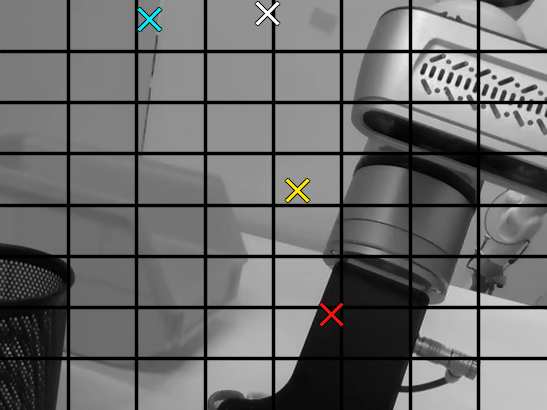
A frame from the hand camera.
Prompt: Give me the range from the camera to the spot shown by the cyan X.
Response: 87.2 cm

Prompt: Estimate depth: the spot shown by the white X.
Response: 86.2 cm

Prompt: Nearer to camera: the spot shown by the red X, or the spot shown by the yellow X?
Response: the spot shown by the red X

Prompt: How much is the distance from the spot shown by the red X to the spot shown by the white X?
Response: 65.4 cm

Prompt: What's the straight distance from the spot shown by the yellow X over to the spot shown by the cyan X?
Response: 27.1 cm

